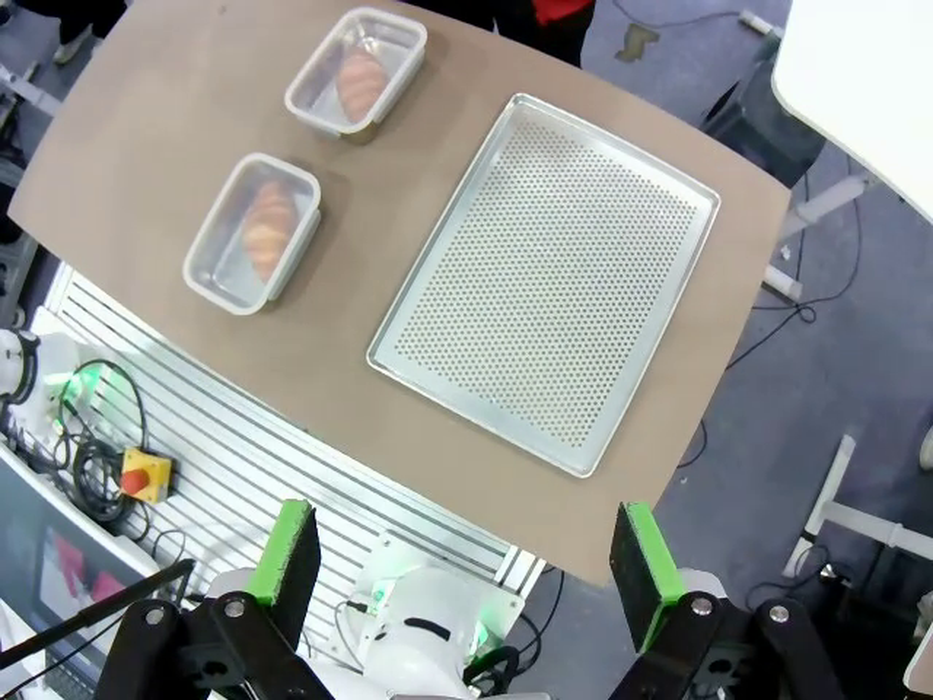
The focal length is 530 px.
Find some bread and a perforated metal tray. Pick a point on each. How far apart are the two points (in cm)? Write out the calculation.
Bread: pixel (360, 76), depth ≈ 65.8 cm
Perforated metal tray: pixel (526, 321), depth ≈ 63.1 cm
Offset in the image plane ≈ 41.3 cm
Depth offset = 65.8 − 63.1 = 2.7 cm
Straight-line distance = √(offset in the image plane² + depth offset²) = √(41.3² + 2.7²) = 41.4 cm
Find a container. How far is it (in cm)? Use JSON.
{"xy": [389, 37], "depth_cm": 63.9}
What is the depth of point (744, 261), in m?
0.62
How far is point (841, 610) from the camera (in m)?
1.32
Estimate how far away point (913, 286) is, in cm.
143.0
